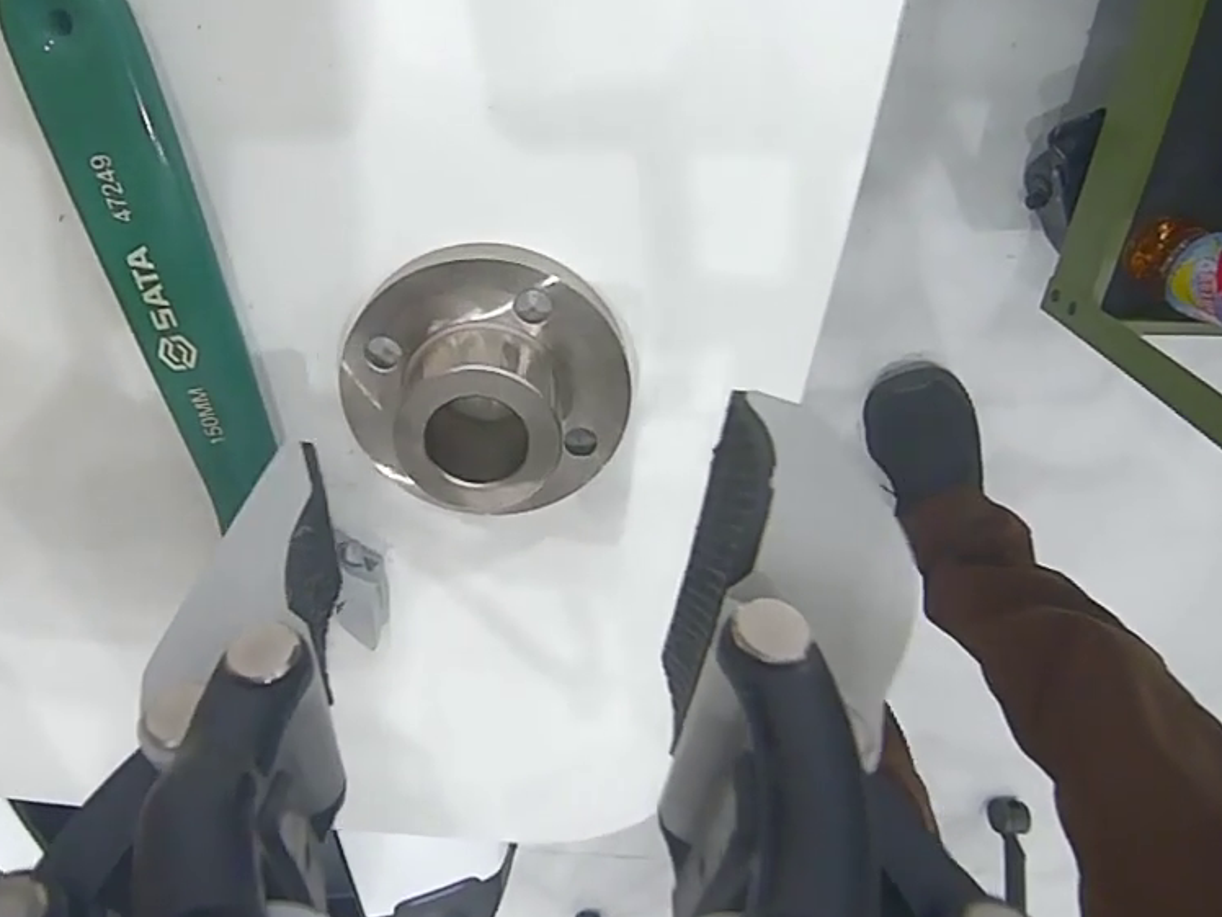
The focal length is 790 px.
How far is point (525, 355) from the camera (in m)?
0.141
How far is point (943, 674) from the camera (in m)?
1.041
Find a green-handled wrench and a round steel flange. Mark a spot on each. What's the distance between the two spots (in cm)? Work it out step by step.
Green-handled wrench: pixel (133, 236), depth: about 13.6 cm
Round steel flange: pixel (487, 373), depth: about 13.8 cm
Difference across the image: about 6.6 cm
Depth difference = 13.8 - 13.6 = 0.2 cm
Distance = sqrt(difference across the image^2 + depth difference^2) = sqrt(6.6^2 + 0.2^2) = 6.6 cm
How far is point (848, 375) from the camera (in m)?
0.817
